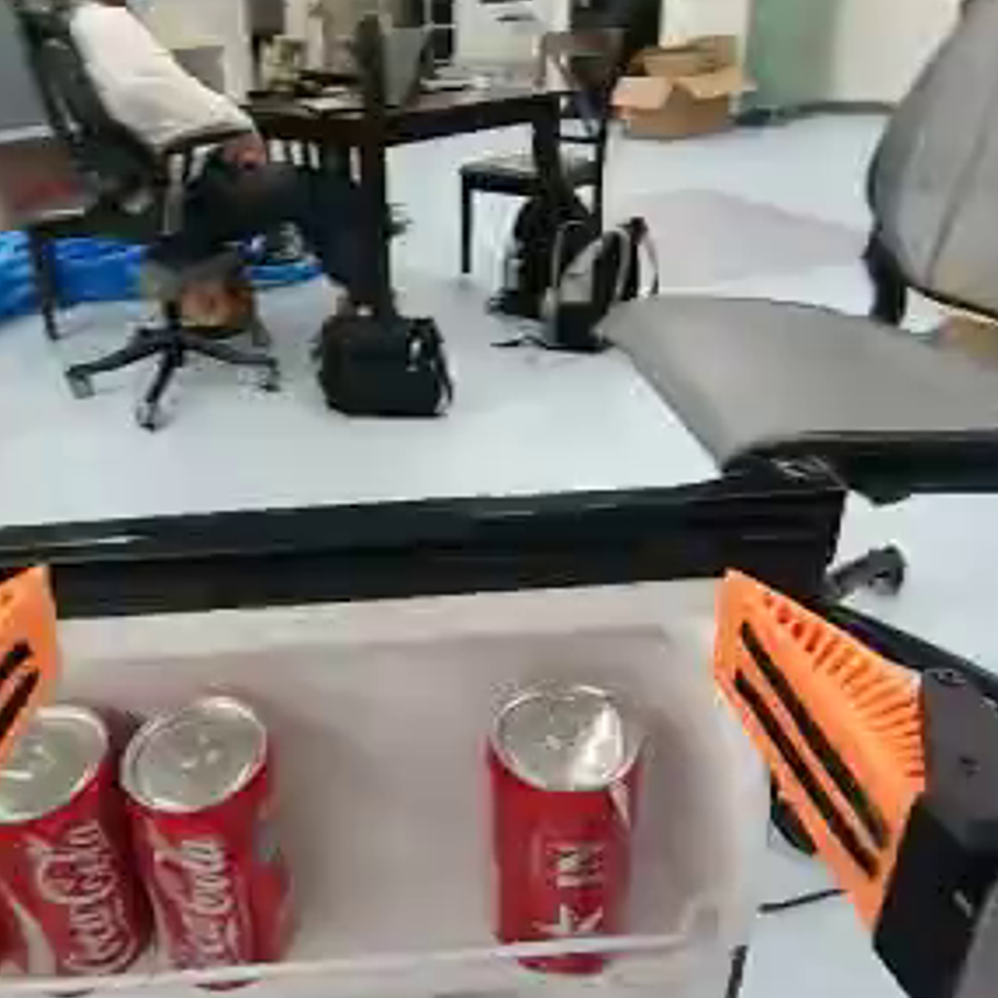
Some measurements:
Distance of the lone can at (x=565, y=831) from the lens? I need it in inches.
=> 11.6 inches
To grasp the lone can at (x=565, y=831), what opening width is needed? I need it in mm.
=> 49 millimetres
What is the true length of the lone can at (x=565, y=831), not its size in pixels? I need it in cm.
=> 9.1 centimetres
